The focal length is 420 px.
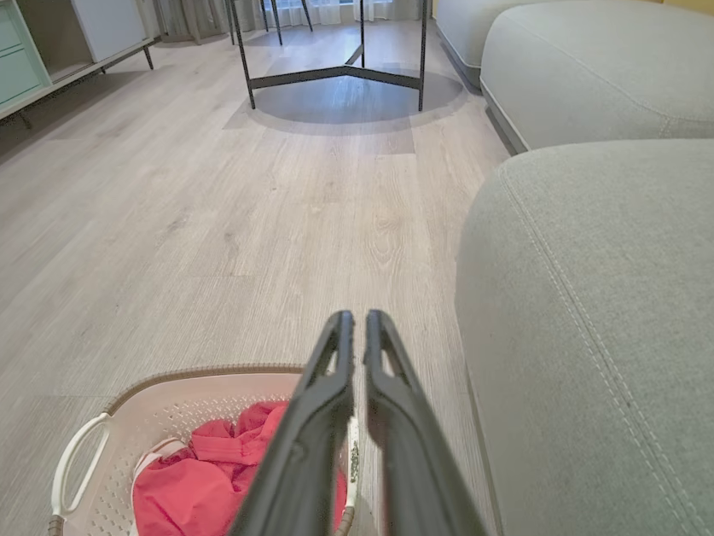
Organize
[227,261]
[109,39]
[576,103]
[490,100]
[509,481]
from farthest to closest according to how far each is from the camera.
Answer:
[109,39], [490,100], [227,261], [576,103], [509,481]

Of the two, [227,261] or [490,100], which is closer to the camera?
[227,261]

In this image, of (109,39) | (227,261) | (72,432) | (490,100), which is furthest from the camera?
(109,39)

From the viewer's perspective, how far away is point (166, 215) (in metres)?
1.152

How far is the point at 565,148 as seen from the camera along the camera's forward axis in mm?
513

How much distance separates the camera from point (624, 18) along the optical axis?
3.352 feet

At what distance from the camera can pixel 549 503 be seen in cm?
31.4

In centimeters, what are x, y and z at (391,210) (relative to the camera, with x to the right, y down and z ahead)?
(9.0, -15.1, 109.2)

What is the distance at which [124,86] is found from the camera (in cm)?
231.5

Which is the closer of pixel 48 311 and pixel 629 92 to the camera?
pixel 629 92

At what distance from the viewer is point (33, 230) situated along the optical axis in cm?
114.8

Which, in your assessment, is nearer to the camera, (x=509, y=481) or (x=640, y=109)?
(x=509, y=481)

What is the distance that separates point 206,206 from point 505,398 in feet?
3.249

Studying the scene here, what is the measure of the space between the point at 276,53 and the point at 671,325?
115.32 inches

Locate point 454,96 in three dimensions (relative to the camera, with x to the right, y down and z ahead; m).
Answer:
(0.415, -0.731, 1.764)

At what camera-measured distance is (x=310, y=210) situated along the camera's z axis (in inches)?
44.17

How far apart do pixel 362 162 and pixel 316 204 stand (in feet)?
0.907

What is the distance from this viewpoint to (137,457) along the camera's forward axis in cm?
51.8

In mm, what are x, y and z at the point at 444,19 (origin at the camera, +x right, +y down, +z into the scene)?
(493, -1395, 2293)

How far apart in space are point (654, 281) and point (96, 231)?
1.223m

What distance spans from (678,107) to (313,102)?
1495 millimetres

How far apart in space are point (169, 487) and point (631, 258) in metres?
0.537

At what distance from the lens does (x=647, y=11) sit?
1.071 m
